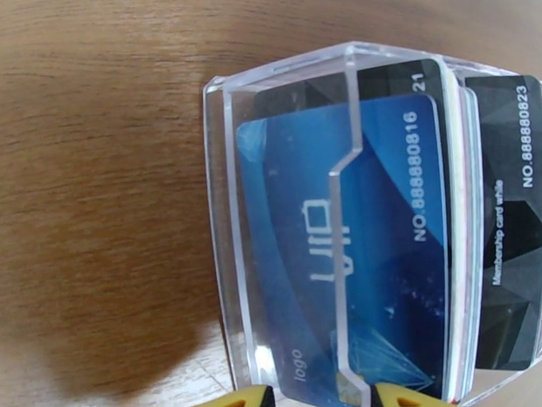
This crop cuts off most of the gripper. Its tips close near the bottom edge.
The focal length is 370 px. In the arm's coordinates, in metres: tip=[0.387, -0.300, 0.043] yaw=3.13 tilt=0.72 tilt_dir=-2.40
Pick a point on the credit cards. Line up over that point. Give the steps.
Credit cards: at (508, 225)
Where the gripper would land: (336, 393)
Offset right in the image ≈ 0.031 m
Offset up in the image ≈ 0.045 m
Image right, in the arm's axes = (cos(yaw), sin(yaw)) = (cos(3.13), sin(3.13)) = (-1.000, 0.012)
Image up, in the arm's axes = (-sin(yaw), cos(yaw)) = (-0.012, -1.000)
Move = offset right × image right + offset up × image up = 0.031 × (-1.000, 0.012) + 0.045 × (-0.012, -1.000) = (-0.032, -0.045) m
New position = tip + move = (0.387, -0.300) + (-0.032, -0.045) = (0.355, -0.345) m
Distance to move = √((-0.032)² + (-0.045)²) = 0.055 m
Lined up before the move (within 0.02 m)? 0.055 ≥ 0.02, so no
